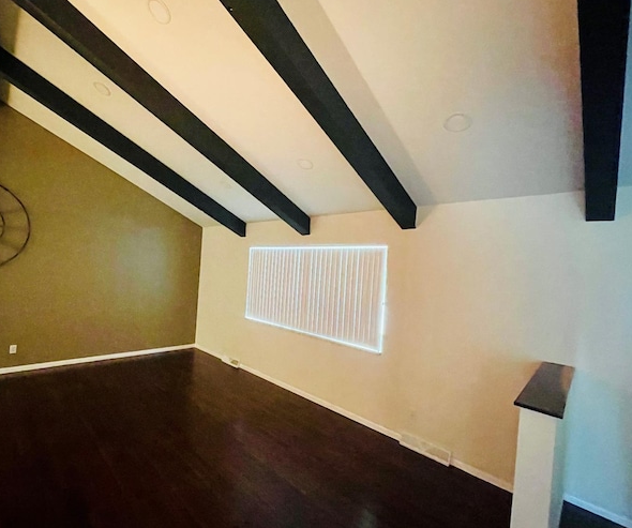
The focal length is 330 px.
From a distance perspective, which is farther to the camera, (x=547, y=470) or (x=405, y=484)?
(x=405, y=484)

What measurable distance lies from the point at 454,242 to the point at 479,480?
6.16ft

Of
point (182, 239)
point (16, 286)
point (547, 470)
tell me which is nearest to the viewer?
point (547, 470)

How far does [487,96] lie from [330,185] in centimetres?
163

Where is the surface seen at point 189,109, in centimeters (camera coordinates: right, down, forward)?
(-112, -136, 287)

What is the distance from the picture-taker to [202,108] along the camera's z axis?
2.80 m

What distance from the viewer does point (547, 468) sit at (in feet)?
4.55

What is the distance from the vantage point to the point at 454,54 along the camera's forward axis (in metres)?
1.72

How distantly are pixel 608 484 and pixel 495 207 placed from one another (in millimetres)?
1987

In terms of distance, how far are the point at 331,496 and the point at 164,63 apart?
3.35 m

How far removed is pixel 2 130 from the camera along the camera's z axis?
3964mm

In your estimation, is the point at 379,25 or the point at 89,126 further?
the point at 89,126

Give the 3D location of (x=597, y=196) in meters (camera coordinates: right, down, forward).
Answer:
(1.72, -0.41, 2.03)

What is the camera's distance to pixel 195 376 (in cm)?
438

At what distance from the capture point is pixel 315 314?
3943mm

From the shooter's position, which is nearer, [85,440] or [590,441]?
[590,441]

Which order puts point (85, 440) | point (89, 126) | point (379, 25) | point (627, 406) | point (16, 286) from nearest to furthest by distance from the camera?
point (379, 25) < point (627, 406) < point (85, 440) < point (89, 126) < point (16, 286)

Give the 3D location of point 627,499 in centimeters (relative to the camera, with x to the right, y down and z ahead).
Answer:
(195, 148, 206)

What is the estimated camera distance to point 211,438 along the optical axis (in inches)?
111

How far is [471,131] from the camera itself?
2.13 m

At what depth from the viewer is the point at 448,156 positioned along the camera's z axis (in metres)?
2.40

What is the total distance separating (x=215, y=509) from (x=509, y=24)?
3.07 m

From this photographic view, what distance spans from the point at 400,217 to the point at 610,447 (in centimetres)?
213
